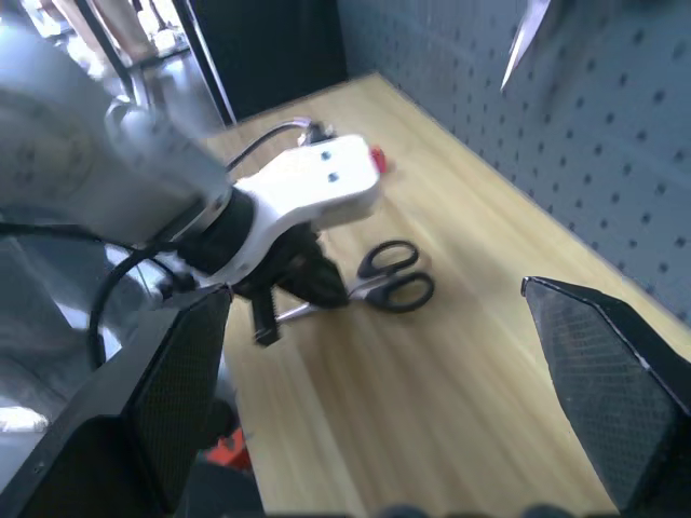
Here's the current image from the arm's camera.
Q1. The point at x=642, y=437 and the point at x=482, y=161: how much farther off is the second one? Report lengths in millimetres. Number only.
A1. 379

Q2. Range to the point at x=272, y=256? Report lengths in millimetres. Number only.
A2. 254

Q3. whether the point at x=461, y=41 is farther from the viewer than the point at x=637, y=395
Answer yes or no.
A3. yes

Q4. depth of the point at x=56, y=117
Report lengths in millimetres. Number only.
A4. 160

Q5. Say the depth of the point at x=160, y=152. Report lengths in millimetres. Number only.
A5. 197

Q6. Estimate the distance that separates the point at x=160, y=152 and the point at x=637, y=395. Report lengths in millimetres. Number only.
A6. 198

